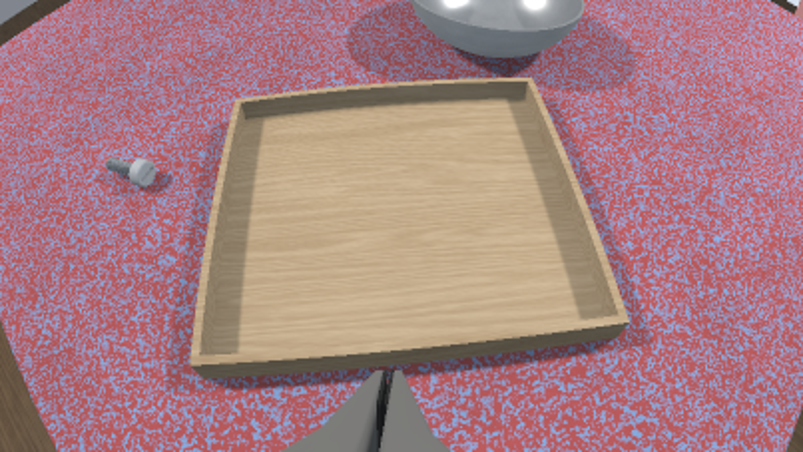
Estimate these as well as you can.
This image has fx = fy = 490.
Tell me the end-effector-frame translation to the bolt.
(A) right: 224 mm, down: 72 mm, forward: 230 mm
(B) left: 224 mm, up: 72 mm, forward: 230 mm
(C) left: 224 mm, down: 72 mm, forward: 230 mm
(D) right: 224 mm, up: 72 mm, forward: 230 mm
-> (B) left: 224 mm, up: 72 mm, forward: 230 mm
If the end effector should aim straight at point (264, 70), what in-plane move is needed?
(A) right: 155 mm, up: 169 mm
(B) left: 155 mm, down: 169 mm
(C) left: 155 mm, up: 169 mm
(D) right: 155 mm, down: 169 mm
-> (C) left: 155 mm, up: 169 mm
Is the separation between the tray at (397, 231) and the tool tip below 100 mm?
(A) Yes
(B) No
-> (B) No
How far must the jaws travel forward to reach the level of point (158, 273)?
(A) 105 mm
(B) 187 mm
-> (B) 187 mm
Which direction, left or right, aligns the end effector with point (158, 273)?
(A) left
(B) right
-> (A) left
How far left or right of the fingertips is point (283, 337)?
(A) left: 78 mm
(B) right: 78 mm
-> (A) left: 78 mm
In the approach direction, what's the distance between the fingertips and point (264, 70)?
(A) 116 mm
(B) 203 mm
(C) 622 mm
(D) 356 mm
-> (D) 356 mm
